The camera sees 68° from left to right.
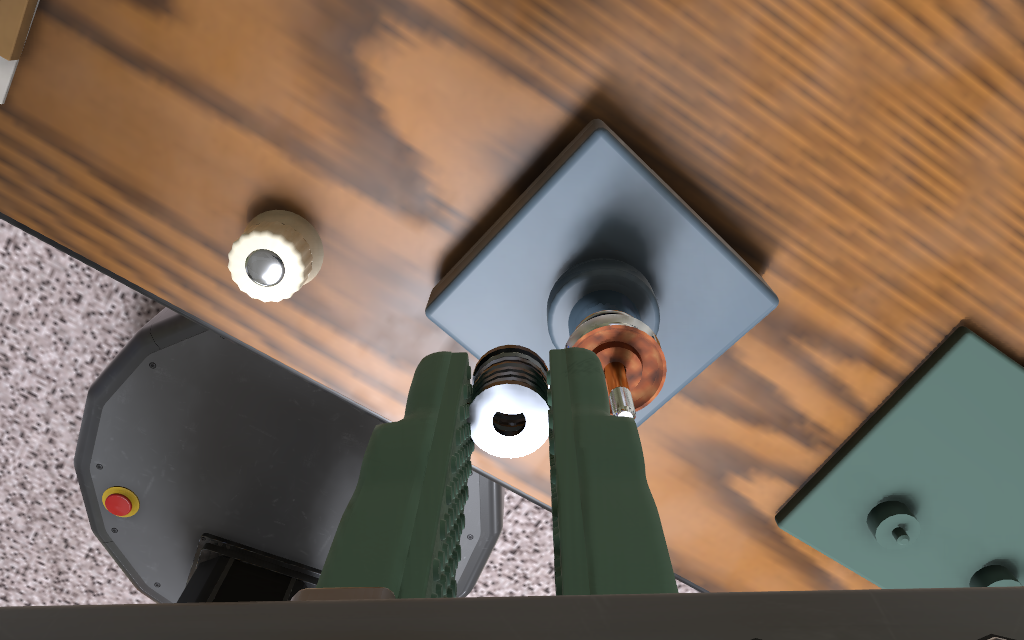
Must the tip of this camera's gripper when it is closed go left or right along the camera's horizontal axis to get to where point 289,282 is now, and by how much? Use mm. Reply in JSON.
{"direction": "left", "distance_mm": 79}

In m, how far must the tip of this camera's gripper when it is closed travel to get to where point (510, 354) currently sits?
0.008

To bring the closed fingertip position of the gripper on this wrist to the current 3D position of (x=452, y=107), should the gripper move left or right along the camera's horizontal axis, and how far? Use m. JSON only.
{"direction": "left", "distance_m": 0.021}

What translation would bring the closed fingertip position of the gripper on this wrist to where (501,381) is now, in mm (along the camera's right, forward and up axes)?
(-2, -14, 3)

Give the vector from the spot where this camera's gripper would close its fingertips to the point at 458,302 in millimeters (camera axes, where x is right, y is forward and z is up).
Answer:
(-18, 104, 21)

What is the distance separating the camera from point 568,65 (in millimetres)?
260

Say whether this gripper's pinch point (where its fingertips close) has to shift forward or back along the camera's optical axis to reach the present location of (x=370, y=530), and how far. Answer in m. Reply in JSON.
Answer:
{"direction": "back", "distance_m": 0.058}

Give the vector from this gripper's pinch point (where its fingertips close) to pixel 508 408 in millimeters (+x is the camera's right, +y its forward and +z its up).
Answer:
(0, 6, -4)

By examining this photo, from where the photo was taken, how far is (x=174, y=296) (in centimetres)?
29.7

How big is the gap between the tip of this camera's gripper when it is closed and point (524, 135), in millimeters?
133

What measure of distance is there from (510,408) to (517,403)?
0.020m

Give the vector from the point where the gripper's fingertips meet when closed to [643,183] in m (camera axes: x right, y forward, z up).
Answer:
(0.043, 0.086, 0.060)

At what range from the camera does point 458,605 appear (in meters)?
0.074

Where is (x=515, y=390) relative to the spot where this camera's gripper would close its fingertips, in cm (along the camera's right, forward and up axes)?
(0.1, -1.5, 0.1)

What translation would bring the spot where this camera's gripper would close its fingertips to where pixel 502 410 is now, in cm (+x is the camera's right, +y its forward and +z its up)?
(-0.2, 0.6, -0.5)

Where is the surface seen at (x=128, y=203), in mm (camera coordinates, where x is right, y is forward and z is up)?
(-142, 282, 43)

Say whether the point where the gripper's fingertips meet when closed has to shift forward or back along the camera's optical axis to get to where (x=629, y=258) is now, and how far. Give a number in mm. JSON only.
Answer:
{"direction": "forward", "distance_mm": 96}

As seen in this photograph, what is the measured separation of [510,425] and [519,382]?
1.7 cm

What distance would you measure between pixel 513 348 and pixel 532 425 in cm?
1.9

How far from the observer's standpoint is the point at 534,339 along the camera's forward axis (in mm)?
272
